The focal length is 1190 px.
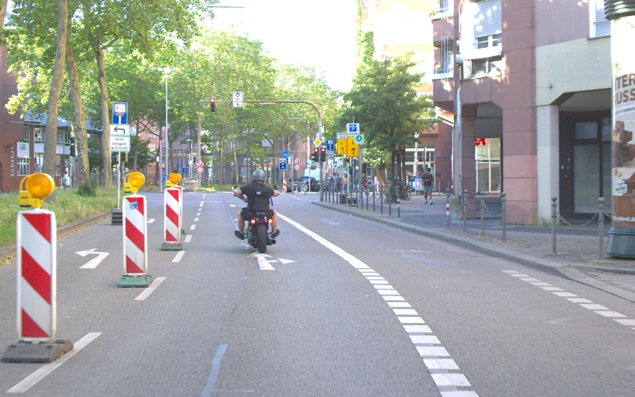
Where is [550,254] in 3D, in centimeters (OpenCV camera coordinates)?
(433, 104, 2205)

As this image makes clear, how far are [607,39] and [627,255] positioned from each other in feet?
35.5

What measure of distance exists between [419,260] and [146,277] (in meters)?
7.17

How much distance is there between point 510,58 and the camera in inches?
1267

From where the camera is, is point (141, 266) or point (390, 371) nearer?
point (390, 371)

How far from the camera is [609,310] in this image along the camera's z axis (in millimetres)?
13874

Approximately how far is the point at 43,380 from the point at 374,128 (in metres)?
50.3

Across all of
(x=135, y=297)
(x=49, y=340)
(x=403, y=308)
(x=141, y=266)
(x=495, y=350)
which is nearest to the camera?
(x=49, y=340)

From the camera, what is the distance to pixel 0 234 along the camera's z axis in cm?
2203

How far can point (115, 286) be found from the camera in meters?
16.0

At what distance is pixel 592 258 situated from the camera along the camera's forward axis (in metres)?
20.7

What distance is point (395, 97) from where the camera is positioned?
5695cm

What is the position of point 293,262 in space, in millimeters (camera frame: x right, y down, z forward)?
(-426, 1119, 20731)

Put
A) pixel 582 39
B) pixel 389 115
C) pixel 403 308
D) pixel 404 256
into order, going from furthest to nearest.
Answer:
pixel 389 115
pixel 582 39
pixel 404 256
pixel 403 308

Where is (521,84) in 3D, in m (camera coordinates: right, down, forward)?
(5.47, -3.03, 31.71)

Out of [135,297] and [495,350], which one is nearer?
[495,350]

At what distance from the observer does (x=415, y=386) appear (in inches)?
344

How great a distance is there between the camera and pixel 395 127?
5766 centimetres

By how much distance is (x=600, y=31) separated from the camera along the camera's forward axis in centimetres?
2907

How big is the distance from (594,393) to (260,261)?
12807mm

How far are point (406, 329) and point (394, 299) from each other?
2.78 meters

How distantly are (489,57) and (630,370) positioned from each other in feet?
78.8

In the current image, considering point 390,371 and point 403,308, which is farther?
point 403,308
